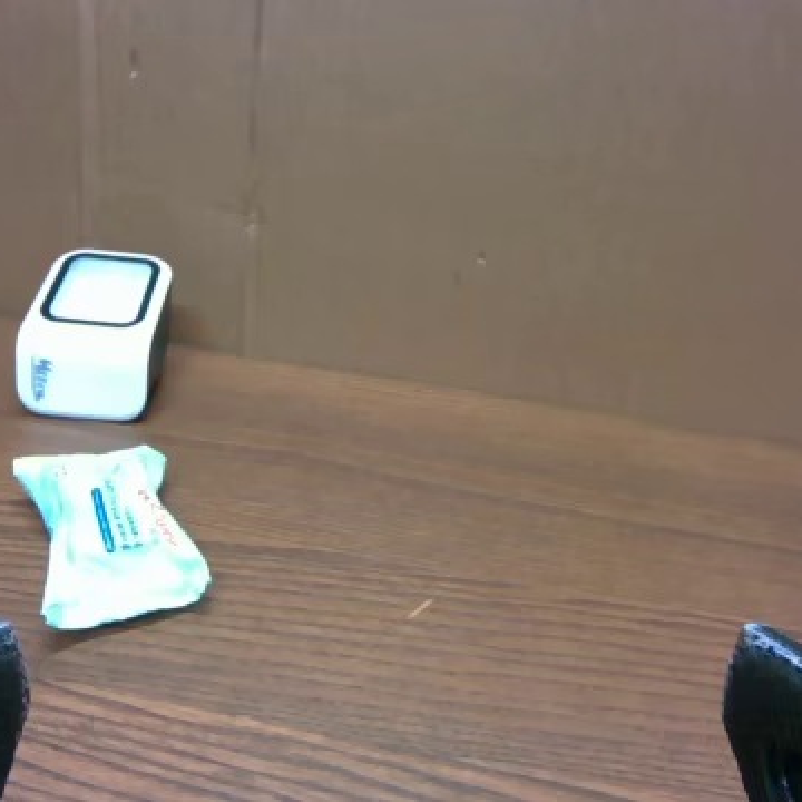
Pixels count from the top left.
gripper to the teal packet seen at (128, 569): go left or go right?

left

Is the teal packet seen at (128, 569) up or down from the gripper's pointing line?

down

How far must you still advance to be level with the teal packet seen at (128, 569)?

approx. 19.9 centimetres

